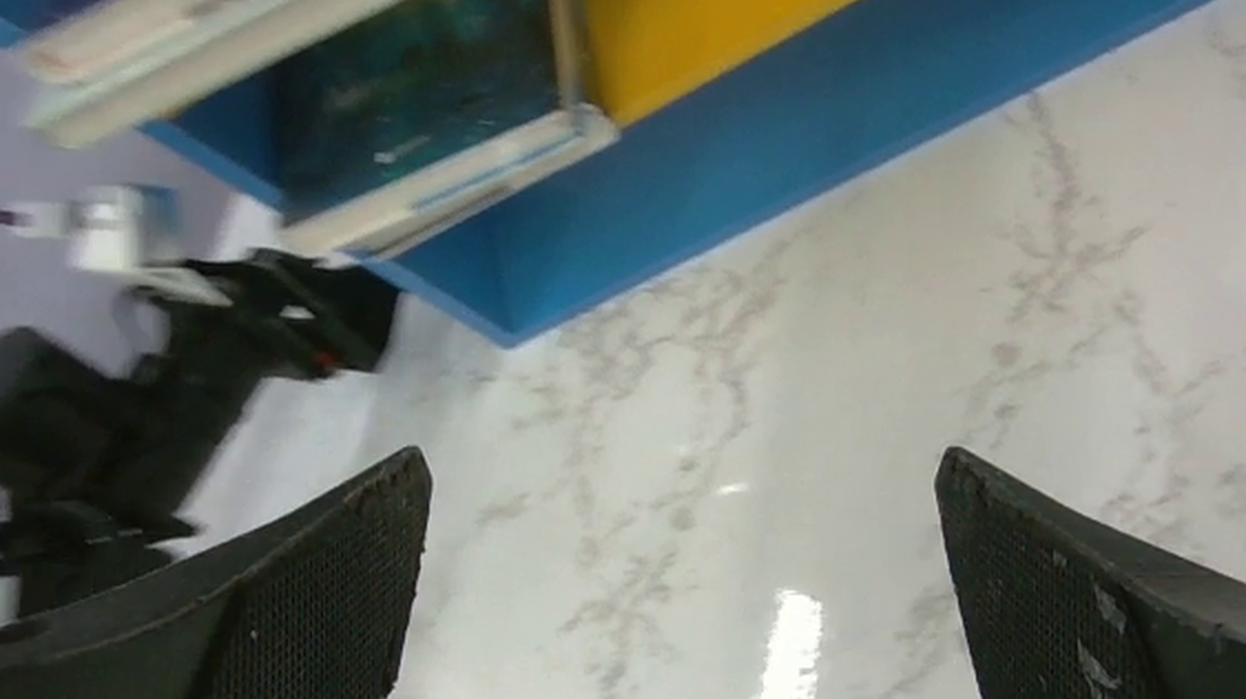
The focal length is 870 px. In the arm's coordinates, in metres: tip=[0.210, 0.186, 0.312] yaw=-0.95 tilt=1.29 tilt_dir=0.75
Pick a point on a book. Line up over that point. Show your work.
Book: at (434, 109)
Where the gripper would land: (939, 623)
Offset right in the picture ≈ -0.157 m
Offset up in the picture ≈ 0.198 m
Picture right, in the arm's axes = (cos(yaw), sin(yaw)) = (cos(-0.95), sin(-0.95)) = (0.582, -0.813)
Picture up, in the arm's axes = (-sin(yaw), cos(yaw)) = (0.813, 0.582)
Move = offset right × picture right + offset up × picture up = -0.157 × (0.582, -0.813) + 0.198 × (0.813, 0.582) = (0.070, 0.243) m
New position = tip + move = (0.210, 0.186) + (0.070, 0.243) = (0.280, 0.429) m
Length of the move = √(0.070² + 0.243²) = 0.253 m
Lined up to begin with (within 0.02 m)? 0.253 ≥ 0.02, so no
